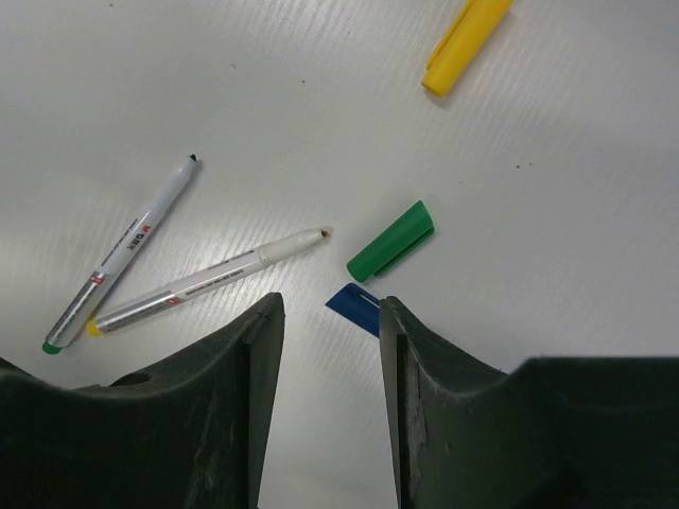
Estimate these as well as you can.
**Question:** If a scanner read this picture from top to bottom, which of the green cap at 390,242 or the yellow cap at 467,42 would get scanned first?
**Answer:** the yellow cap

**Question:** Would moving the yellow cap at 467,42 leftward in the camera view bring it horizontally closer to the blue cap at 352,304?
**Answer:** yes

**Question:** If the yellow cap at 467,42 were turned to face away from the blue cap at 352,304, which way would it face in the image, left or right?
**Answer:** right

